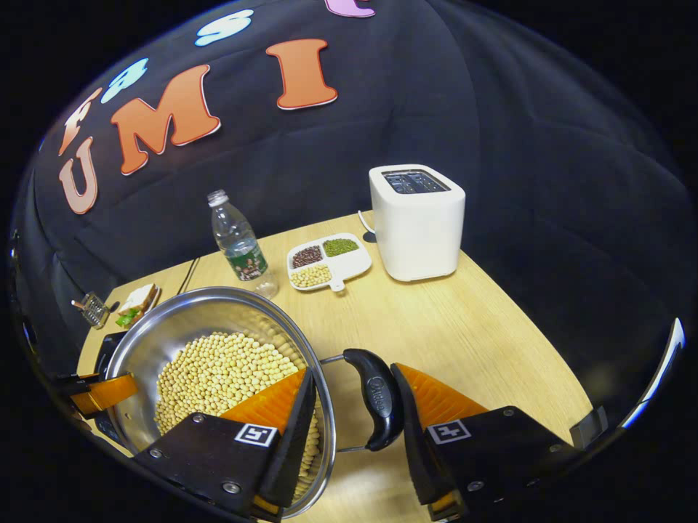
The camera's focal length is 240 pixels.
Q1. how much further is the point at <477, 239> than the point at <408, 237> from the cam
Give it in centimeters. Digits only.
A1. 49.2

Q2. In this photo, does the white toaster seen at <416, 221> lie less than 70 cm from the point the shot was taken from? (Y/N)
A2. Y

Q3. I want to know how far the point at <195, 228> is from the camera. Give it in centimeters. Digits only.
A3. 59.4

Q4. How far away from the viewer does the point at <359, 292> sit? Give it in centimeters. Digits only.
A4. 38.9

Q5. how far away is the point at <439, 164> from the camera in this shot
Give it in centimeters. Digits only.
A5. 65.9

